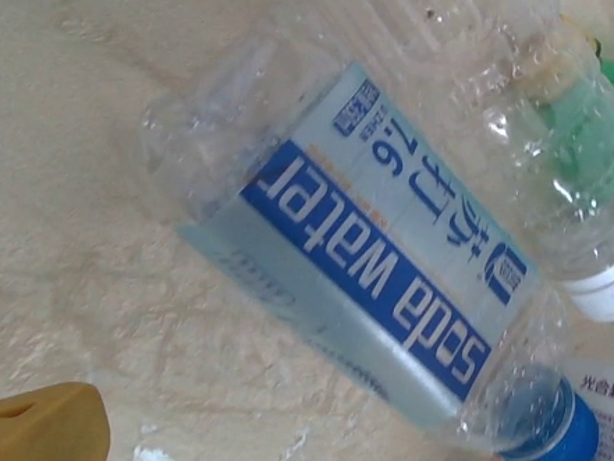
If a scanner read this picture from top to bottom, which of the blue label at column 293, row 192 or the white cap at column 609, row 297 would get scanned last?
the white cap
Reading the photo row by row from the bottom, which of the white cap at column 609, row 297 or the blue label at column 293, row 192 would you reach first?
the white cap
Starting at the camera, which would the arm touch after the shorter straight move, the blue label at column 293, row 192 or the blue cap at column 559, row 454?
the blue label
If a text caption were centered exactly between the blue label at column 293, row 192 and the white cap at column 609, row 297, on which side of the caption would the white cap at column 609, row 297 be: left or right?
right
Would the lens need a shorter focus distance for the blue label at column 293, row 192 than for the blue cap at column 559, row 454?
yes
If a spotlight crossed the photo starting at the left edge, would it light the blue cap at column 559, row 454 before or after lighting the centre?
after
